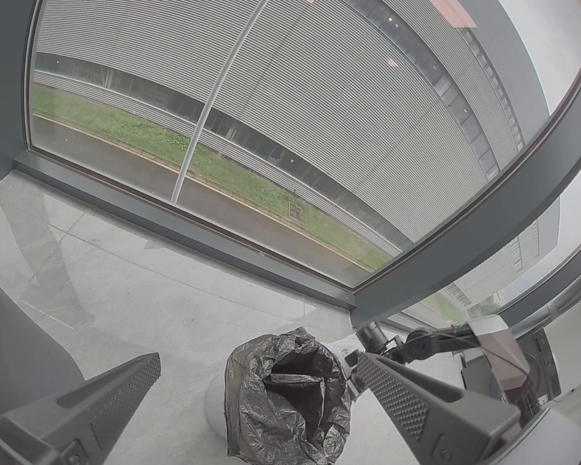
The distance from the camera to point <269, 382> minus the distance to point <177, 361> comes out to -6.7 centimetres.
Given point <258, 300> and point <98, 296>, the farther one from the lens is point <258, 300>.
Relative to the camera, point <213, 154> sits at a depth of 51.4 centimetres.
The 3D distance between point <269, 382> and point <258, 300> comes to 33.4 centimetres.
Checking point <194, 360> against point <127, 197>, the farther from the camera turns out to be point <127, 197>.
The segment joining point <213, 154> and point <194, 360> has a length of 52.1 centimetres.
